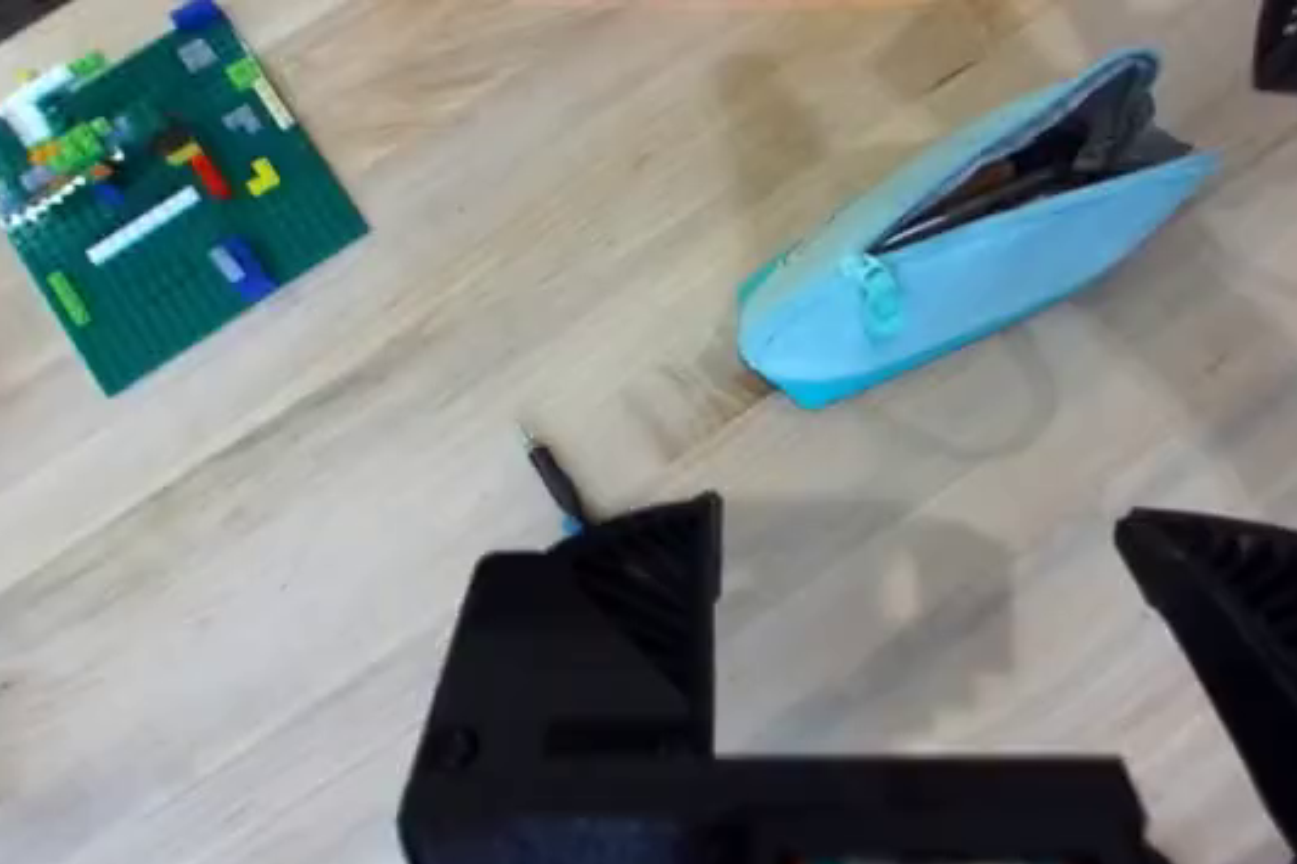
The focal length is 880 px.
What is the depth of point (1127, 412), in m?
0.46
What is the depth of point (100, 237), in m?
0.47
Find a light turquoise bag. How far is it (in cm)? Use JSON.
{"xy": [860, 293], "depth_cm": 38.7}
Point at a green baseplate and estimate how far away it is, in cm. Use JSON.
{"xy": [156, 295], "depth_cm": 47.0}
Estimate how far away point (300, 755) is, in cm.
44.0
